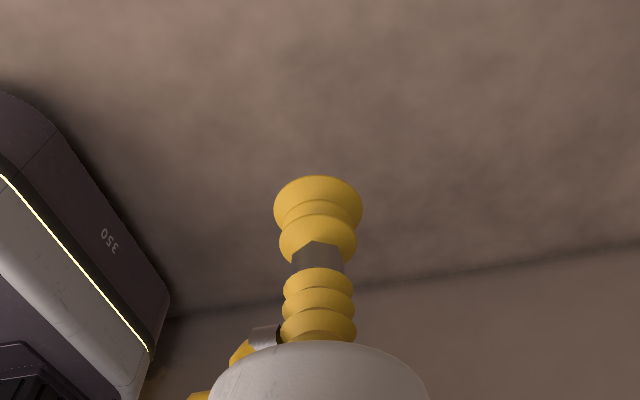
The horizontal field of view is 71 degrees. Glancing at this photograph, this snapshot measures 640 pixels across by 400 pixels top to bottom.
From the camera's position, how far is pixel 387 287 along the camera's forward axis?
93.6 cm

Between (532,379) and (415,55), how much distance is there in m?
0.546

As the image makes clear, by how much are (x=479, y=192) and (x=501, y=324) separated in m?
0.244

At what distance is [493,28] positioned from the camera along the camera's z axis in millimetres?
617

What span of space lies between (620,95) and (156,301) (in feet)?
2.831

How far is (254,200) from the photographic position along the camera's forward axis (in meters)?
0.805

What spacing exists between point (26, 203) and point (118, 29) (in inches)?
10.47

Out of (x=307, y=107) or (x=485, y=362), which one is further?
(x=485, y=362)

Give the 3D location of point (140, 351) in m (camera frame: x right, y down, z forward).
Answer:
(-0.311, 0.262, 0.772)

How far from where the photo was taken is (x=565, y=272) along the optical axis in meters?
0.862

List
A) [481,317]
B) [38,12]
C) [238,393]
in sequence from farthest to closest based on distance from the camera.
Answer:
1. [481,317]
2. [38,12]
3. [238,393]

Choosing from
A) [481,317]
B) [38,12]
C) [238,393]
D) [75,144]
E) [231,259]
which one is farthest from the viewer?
[231,259]

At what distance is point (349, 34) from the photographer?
0.621 m

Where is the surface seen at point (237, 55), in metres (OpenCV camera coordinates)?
(-0.118, -0.207, 0.639)

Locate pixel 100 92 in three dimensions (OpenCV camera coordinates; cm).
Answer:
(-33.2, -16.2, 67.4)

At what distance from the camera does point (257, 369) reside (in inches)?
2.69

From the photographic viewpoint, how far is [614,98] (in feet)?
2.239

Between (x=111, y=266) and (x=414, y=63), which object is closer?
(x=414, y=63)

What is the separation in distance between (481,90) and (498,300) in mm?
409

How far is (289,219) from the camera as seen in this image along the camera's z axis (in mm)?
116

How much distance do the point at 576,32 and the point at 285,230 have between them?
0.671 metres

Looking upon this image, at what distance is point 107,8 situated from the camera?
599 mm

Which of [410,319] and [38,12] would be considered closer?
[38,12]
